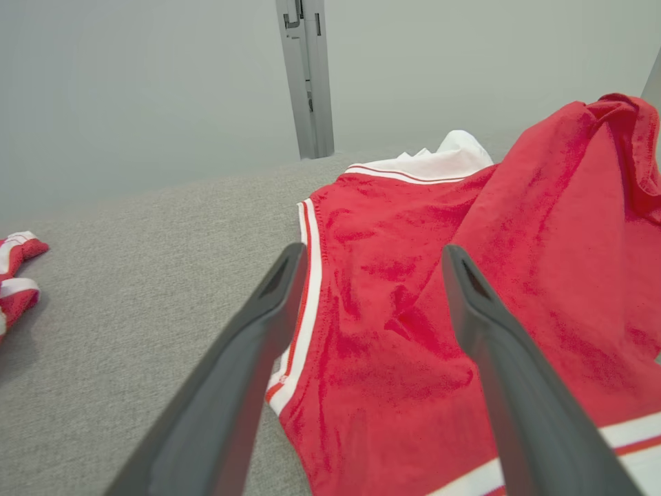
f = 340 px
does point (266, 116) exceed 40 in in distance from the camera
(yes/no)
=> no
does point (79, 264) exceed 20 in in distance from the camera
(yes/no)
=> no
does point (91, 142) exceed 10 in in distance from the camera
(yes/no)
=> yes
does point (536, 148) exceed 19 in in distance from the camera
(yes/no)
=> no
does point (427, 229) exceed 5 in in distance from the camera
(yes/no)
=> yes
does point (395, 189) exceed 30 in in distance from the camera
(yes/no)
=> no
